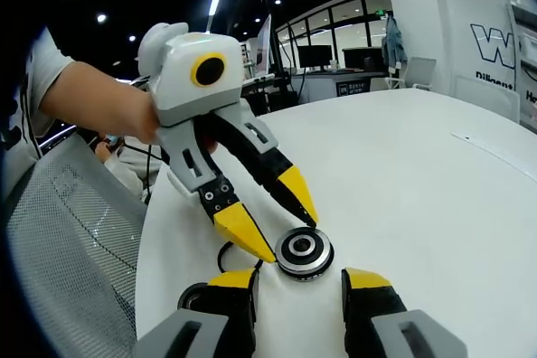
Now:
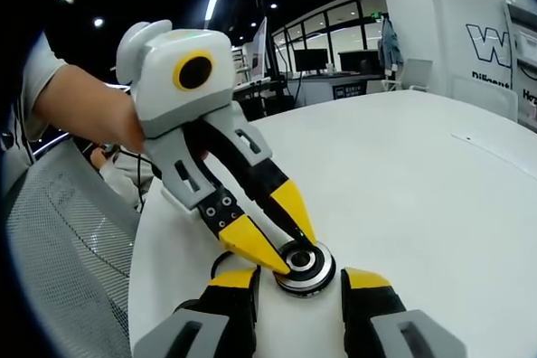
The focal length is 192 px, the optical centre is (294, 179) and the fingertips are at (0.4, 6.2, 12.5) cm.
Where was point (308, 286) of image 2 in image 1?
[307, 270]
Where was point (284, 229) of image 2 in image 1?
[289, 209]
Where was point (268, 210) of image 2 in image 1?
[275, 192]
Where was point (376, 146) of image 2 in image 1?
[377, 143]
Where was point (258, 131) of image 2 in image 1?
[264, 124]
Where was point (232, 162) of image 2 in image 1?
[242, 151]
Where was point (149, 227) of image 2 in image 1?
[156, 215]
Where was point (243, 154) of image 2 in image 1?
[253, 143]
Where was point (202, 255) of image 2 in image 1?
[205, 241]
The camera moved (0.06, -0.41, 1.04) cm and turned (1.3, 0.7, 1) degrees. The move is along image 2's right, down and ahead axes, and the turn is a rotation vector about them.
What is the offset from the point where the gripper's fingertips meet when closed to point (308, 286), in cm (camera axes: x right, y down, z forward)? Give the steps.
Match in image 1: (307, 270)
Lens distortion: too large to triangulate
Depth ~ 10.7 cm
Right of the camera ~ 0.9 cm
Down from the camera ~ 6.7 cm
From the fingertips = (right, down, depth) - fingertips = (0.9, 6.7, 10.7) - (0.4, 6.2, 12.5) = (0.5, 0.5, -1.8) cm
Between the fingers? yes
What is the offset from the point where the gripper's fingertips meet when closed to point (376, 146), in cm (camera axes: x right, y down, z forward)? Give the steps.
Match in image 1: (377, 143)
Lens distortion: small
Corrected for the turn = (377, 143) rotated by (-1.3, -0.7, -1) degrees = (373, 146)
Shift in x = 373 - 376 = -3 px, too small to triangulate
Depth ~ 28.9 cm
Right of the camera ~ 13.3 cm
Down from the camera ~ -5.5 cm
From the fingertips = (right, down, depth) - fingertips = (13.3, -5.5, 28.9) - (0.4, 6.2, 12.5) = (12.9, -11.7, 16.4) cm
Between the fingers? no
